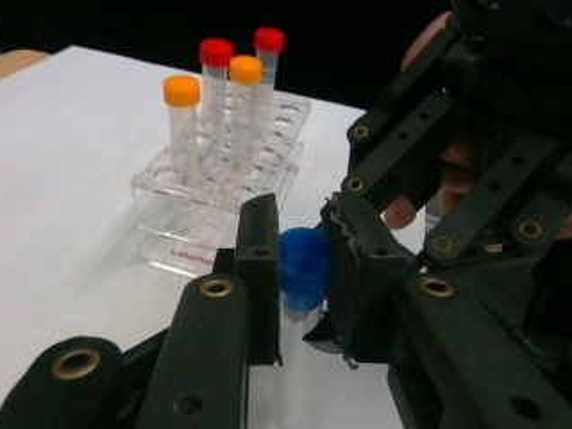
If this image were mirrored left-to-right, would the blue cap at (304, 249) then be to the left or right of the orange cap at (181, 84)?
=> left
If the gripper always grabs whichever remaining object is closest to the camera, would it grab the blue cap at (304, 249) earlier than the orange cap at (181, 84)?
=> yes
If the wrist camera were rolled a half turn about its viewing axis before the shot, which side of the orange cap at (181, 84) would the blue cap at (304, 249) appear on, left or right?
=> left
